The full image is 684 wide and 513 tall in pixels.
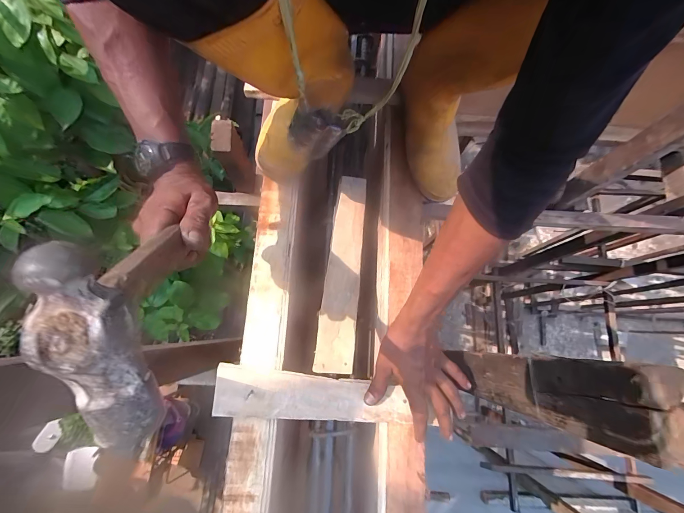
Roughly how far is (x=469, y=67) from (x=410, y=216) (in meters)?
0.23

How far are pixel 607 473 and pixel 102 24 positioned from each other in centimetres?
259.1

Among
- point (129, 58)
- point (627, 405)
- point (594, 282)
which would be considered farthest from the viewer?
point (594, 282)

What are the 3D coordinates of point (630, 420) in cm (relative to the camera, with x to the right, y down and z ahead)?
(21.4, 12.2, 23.2)

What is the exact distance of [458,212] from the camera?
1.188ft

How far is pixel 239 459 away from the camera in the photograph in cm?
44.4

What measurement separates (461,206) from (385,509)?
0.42 meters

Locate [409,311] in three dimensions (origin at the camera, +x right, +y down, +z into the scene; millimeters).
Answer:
(87, 70, 402)

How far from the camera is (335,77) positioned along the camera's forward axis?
44.1 cm

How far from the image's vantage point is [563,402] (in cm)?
30.0

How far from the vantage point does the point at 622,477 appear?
168.7 cm

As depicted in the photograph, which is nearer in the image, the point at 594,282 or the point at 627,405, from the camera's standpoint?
the point at 627,405

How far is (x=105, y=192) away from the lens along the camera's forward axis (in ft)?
3.67

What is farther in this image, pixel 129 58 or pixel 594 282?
pixel 594 282

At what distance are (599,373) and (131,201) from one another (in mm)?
1415

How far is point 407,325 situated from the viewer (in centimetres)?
40.7

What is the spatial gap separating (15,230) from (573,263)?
2832 mm

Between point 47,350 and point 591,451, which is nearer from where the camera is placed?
point 47,350

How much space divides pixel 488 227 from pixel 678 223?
3.853 feet

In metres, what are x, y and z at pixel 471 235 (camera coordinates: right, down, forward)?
(0.143, -0.023, 0.344)

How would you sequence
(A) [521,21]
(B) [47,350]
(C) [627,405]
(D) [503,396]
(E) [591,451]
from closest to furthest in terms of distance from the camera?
(B) [47,350], (C) [627,405], (A) [521,21], (D) [503,396], (E) [591,451]

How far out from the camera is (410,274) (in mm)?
513

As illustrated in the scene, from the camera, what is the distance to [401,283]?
509mm
